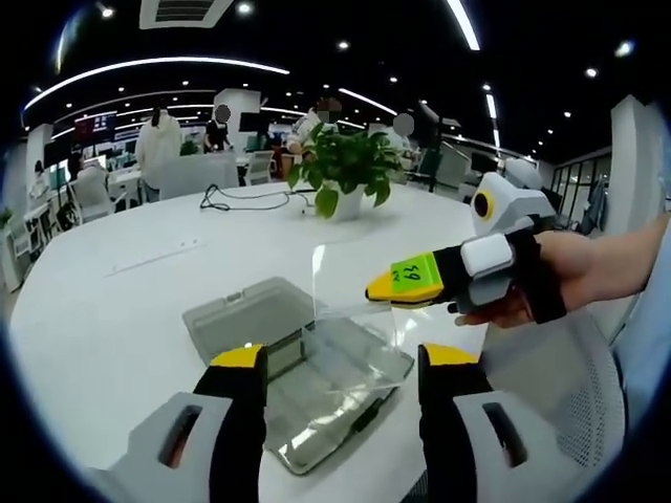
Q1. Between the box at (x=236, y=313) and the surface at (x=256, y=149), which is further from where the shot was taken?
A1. The surface at (x=256, y=149) sits farther back.

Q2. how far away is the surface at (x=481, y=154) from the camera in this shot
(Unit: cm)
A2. Looks like 415.0 cm.

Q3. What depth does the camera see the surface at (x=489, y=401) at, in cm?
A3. It's roughly 5.0 cm from the lens.

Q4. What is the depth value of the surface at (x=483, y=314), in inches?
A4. Around 5.8 in.

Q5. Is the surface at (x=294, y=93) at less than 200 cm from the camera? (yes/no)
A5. no

